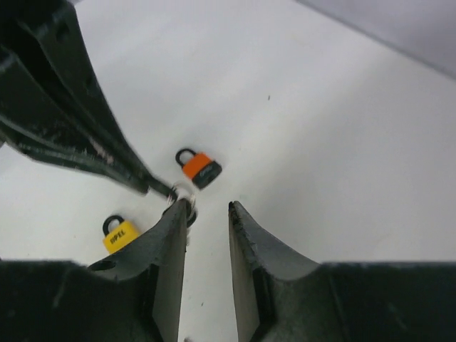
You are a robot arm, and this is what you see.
[request] If this photo were printed on thin paper and viewed through the back against a light, would the orange padlock at (x=201, y=169) appear to the left or right of the yellow OPEL padlock at (x=124, y=233)?
[reply] left
[request] In the camera image, which one lacks the other on its right side: the orange padlock at (x=201, y=169) or the yellow OPEL padlock at (x=124, y=233)?
[reply] the orange padlock
